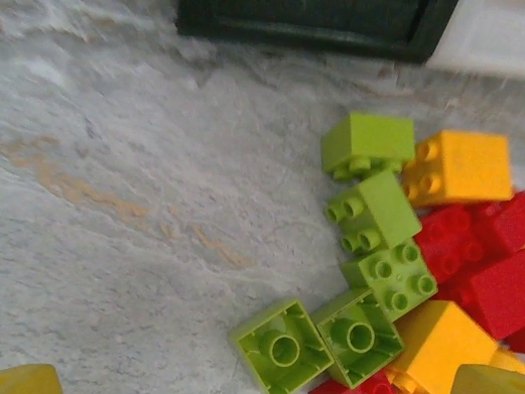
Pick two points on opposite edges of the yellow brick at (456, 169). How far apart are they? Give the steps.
True span: about 3.3 cm
Endpoints: (454, 131), (459, 202)
Span in the image = sqrt((459 - 454)^2 + (202 - 131)^2) = 71 px
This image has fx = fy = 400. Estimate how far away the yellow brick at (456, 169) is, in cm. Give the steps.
Distance from the camera = focal length * true span / span in the image = 400 * 3.3 / 71 = 18.6 cm
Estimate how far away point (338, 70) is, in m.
0.21
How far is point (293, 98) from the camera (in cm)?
20.1
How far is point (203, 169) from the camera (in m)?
0.19
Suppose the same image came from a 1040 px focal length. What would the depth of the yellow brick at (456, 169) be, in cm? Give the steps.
Distance from the camera = focal length * true span / span in the image = 1040 * 3.3 / 71 = 48.3 cm
